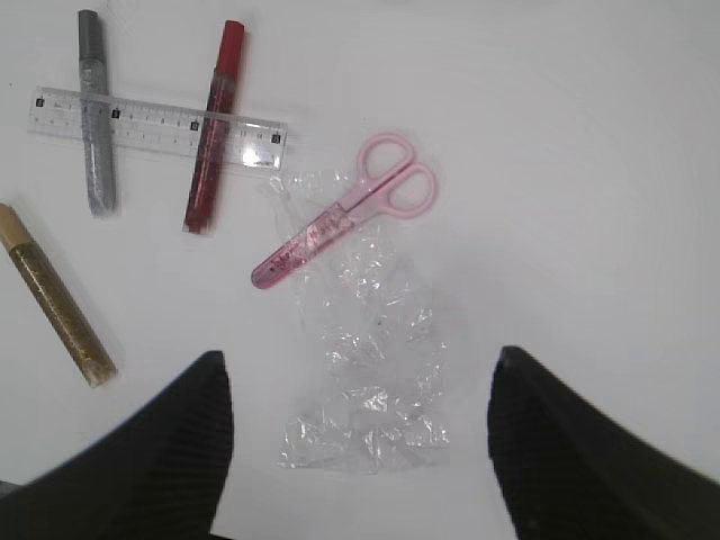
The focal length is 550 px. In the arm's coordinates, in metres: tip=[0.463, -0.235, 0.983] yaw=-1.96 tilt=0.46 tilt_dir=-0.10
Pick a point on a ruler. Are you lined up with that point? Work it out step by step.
Ruler: at (159, 128)
Spot straight below the gripper: (397, 296)
Gap right in the image ≈ -0.141 m
Gap up in the image ≈ 0.100 m
Image right, in the arm's axes = (cos(yaw), sin(yaw)) = (cos(-1.96), sin(-1.96)) = (-0.379, -0.925)
Image up, in the arm's axes = (-sin(yaw), cos(yaw)) = (0.925, -0.379)
Move = gap right × image right + gap up × image up = -0.141 × (-0.379, -0.925) + 0.100 × (0.925, -0.379) = (0.146, 0.093) m
New position = tip + move = (0.463, -0.235) + (0.146, 0.093) = (0.609, -0.142) m
Distance to move = √(0.146² + 0.093²) = 0.173 m
Lined up (within 0.02 m)? 0.173 ≥ 0.02, so no
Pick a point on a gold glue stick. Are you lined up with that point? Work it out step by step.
Gold glue stick: at (83, 345)
Spot straight below the gripper: (397, 296)
Gap right in the image ≈ -0.184 m
Gap up in the image ≈ -0.029 m
Image right, in the arm's axes = (cos(yaw), sin(yaw)) = (cos(-1.96), sin(-1.96)) = (-0.379, -0.925)
Image up, in the arm's axes = (-sin(yaw), cos(yaw)) = (0.925, -0.379)
Move = gap right × image right + gap up × image up = -0.184 × (-0.379, -0.925) + (-0.029) × (0.925, -0.379) = (0.043, 0.181) m
New position = tip + move = (0.463, -0.235) + (0.043, 0.181) = (0.506, -0.054) m
Distance to move = √(0.043² + 0.181²) = 0.186 m
Lined up (within 0.02 m)? 0.186 ≥ 0.02, so no
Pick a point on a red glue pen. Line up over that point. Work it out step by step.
Red glue pen: at (208, 163)
Spot straight below the gripper: (397, 296)
Gap right in the image ≈ -0.111 m
Gap up in the image ≈ 0.079 m
Image right, in the arm's axes = (cos(yaw), sin(yaw)) = (cos(-1.96), sin(-1.96)) = (-0.379, -0.925)
Image up, in the arm's axes = (-sin(yaw), cos(yaw)) = (0.925, -0.379)
Move = gap right × image right + gap up × image up = -0.111 × (-0.379, -0.925) + 0.079 × (0.925, -0.379) = (0.115, 0.073) m
New position = tip + move = (0.463, -0.235) + (0.115, 0.073) = (0.578, -0.162) m
Distance to move = √(0.115² + 0.073²) = 0.136 m
Lined up before moving (within 0.02 m)? 0.136 ≥ 0.02, so no
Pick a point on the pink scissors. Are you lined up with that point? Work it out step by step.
Pink scissors: at (368, 199)
Spot straight below the gripper: (397, 296)
Gap right in the image ≈ -0.018 m
Gap up in the image ≈ 0.056 m
Image right, in the arm's axes = (cos(yaw), sin(yaw)) = (cos(-1.96), sin(-1.96)) = (-0.379, -0.925)
Image up, in the arm's axes = (-sin(yaw), cos(yaw)) = (0.925, -0.379)
Move = gap right × image right + gap up × image up = -0.018 × (-0.379, -0.925) + 0.056 × (0.925, -0.379) = (0.059, -0.005) m
New position = tip + move = (0.463, -0.235) + (0.059, -0.005) = (0.522, -0.240) m
Distance to move = √(0.059² + (-0.005)²) = 0.059 m
Lined up (within 0.02 m)? 0.059 ≥ 0.02, so no
